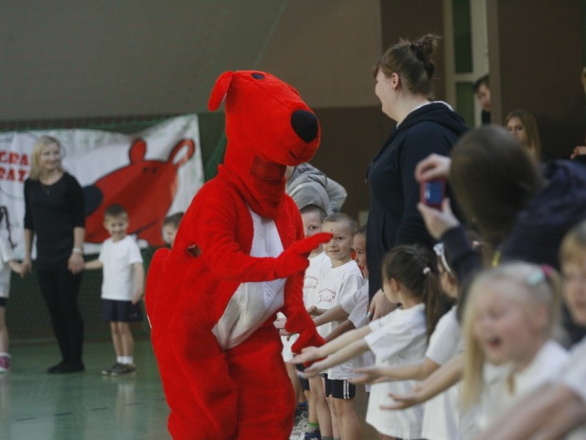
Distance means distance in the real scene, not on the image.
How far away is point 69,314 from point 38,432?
4.12 meters

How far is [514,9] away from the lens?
12.3 m

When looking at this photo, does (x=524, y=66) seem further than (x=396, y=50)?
Yes

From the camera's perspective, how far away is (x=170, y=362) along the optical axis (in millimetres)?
6855

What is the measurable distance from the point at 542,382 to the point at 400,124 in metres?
3.12

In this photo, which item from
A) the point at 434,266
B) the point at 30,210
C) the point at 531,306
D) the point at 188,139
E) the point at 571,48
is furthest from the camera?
the point at 188,139

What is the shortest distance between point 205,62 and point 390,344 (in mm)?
13872

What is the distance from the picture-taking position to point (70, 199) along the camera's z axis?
14.7 metres

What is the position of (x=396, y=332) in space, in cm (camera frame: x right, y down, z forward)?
(31, 33, 599)

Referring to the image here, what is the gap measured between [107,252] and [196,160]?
330 cm

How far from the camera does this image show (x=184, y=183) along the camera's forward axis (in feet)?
59.5

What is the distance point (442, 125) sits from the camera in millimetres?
6414

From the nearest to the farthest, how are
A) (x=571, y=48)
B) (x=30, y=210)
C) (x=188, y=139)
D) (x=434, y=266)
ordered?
(x=434, y=266) < (x=571, y=48) < (x=30, y=210) < (x=188, y=139)

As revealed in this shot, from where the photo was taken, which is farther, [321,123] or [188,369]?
[321,123]

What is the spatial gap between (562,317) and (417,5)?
44.6 feet

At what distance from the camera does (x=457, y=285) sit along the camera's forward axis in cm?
534

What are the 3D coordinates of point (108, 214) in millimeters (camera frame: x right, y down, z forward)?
(-1387, -38, 15132)

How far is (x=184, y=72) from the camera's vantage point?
64.7ft

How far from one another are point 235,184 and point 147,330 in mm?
12334

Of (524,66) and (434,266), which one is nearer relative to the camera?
(434,266)

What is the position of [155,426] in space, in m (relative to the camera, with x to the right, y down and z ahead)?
(-0.73, 1.09, 10.66)

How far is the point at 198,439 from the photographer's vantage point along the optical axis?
679 cm

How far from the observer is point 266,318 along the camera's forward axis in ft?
22.6
